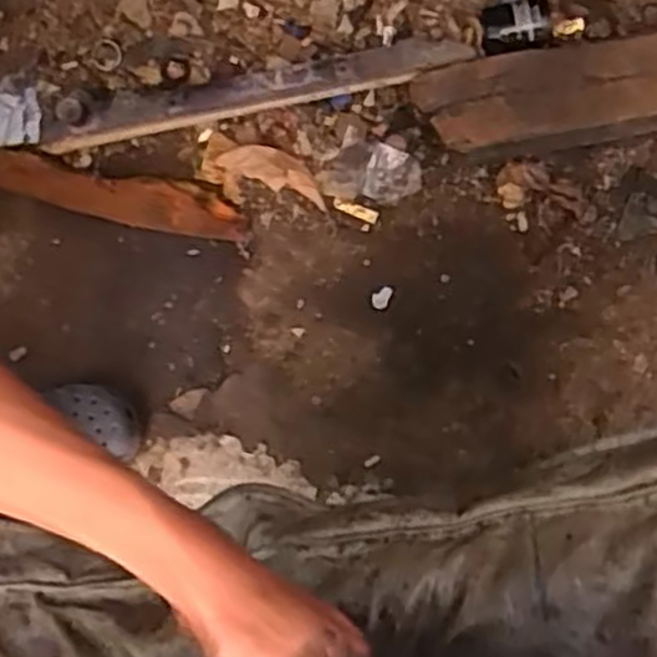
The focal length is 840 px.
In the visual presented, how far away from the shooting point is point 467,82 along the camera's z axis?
1.005m

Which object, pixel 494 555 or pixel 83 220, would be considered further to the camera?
pixel 83 220

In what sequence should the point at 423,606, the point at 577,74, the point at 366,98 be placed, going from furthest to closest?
the point at 366,98 → the point at 577,74 → the point at 423,606

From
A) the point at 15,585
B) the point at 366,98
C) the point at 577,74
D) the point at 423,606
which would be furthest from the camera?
the point at 366,98

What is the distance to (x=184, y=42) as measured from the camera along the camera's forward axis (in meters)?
1.085

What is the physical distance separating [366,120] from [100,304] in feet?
1.374

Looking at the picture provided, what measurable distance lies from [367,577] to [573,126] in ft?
2.222

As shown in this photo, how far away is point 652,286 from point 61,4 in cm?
84.9

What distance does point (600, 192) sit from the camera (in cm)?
106.4

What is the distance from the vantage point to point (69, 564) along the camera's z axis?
0.551m

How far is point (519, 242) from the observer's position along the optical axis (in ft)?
3.535

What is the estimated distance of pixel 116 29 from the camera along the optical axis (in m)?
1.097

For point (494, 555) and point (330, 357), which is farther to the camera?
point (330, 357)

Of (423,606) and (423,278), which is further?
(423,278)

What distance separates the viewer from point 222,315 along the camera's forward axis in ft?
3.596

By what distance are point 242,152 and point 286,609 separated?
2.558 ft

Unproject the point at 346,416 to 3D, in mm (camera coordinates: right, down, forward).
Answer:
(24, 108, 1072)

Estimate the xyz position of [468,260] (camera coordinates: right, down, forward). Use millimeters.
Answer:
(181, -88, 1074)

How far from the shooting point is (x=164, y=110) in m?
1.057

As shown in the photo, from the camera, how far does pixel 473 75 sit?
3.304 ft

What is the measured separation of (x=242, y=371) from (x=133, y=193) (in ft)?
0.876

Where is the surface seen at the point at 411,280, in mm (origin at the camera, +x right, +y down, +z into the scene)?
(107, -63, 1078)

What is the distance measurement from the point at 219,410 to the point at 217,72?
1.414 ft
